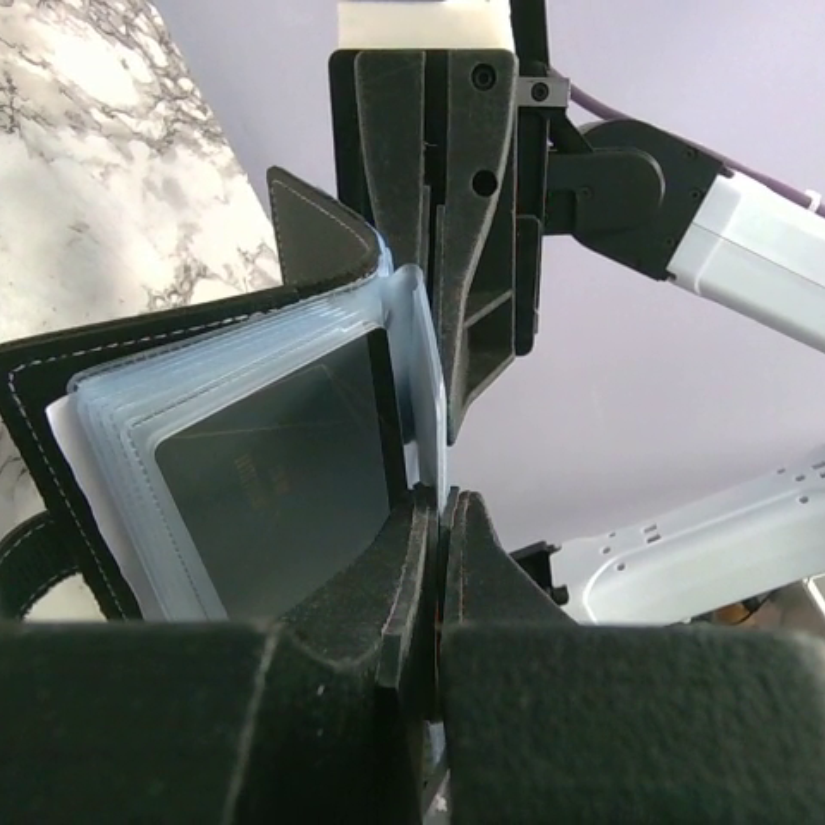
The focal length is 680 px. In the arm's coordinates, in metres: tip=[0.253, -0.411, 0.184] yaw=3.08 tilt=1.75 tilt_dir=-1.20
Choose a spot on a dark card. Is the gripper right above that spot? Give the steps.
Dark card: at (286, 482)
Where the gripper would land: (303, 559)
Gap right in the picture ≈ -0.019 m
Gap up in the picture ≈ 0.001 m
Picture right, in the arm's axes = (cos(yaw), sin(yaw)) = (cos(3.08), sin(3.08)) = (-0.998, 0.062)
Picture up, in the arm's axes = (-sin(yaw), cos(yaw)) = (-0.062, -0.998)
Move = gap right × picture right + gap up × picture up = -0.019 × (-0.998, 0.062) + 0.001 × (-0.062, -0.998) = (0.019, -0.002) m
Target = tip + move = (0.253, -0.411) + (0.019, -0.002) = (0.272, -0.413) m
Length of the move = √(0.019² + (-0.002)²) = 0.019 m
Lined up (within 0.02 m)? 0.019 < 0.02, so yes
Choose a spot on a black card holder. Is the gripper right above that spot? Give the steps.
Black card holder: at (327, 244)
Where the gripper would land: (303, 559)
Gap right in the picture ≈ -0.057 m, ignoring height (the point only appears right of the landing spot because of the viewpoint)
Gap up in the picture ≈ 0.054 m
Picture right, in the arm's axes = (cos(yaw), sin(yaw)) = (cos(3.08), sin(3.08)) = (-0.998, 0.062)
Picture up, in the arm's axes = (-sin(yaw), cos(yaw)) = (-0.062, -0.998)
Move = gap right × picture right + gap up × picture up = -0.057 × (-0.998, 0.062) + 0.054 × (-0.062, -0.998) = (0.054, -0.057) m
Target = tip + move = (0.253, -0.411) + (0.054, -0.057) = (0.307, -0.468) m
Length of the move = √(0.054² + (-0.057)²) = 0.079 m
Lined up (within 0.02 m)? 0.079 ≥ 0.02, so no
